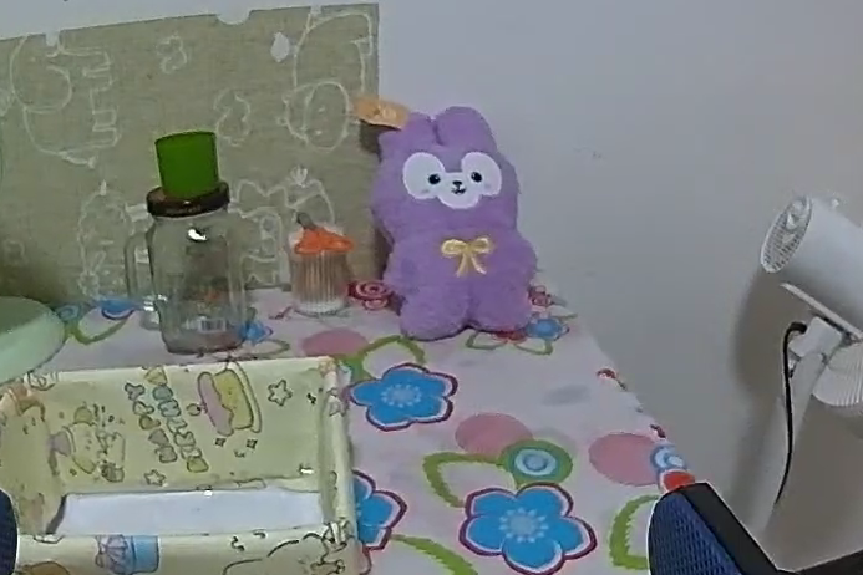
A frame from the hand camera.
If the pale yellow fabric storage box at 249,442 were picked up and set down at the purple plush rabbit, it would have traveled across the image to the right.
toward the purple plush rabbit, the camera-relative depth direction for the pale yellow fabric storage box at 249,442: farther
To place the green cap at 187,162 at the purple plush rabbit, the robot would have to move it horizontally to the right in the image.
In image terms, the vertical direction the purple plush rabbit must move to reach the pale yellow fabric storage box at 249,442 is down.
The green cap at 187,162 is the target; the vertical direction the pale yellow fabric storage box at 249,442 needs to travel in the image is up.
